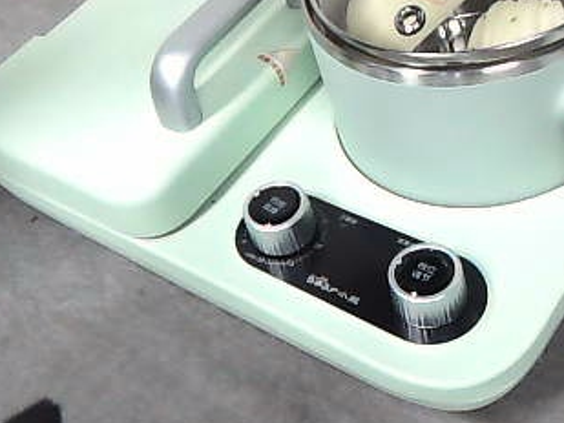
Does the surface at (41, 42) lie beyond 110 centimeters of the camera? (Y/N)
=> N.
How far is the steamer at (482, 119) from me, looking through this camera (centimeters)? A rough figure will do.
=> 35 centimeters.
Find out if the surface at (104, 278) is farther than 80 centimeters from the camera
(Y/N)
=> N.
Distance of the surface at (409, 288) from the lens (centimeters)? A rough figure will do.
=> 35 centimeters.
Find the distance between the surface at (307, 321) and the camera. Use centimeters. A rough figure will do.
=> 38 centimeters.
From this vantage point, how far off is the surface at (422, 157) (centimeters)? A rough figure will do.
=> 38 centimeters.
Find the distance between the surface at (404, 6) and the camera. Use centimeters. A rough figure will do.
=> 41 centimeters.
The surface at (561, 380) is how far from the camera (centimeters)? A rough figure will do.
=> 39 centimeters.
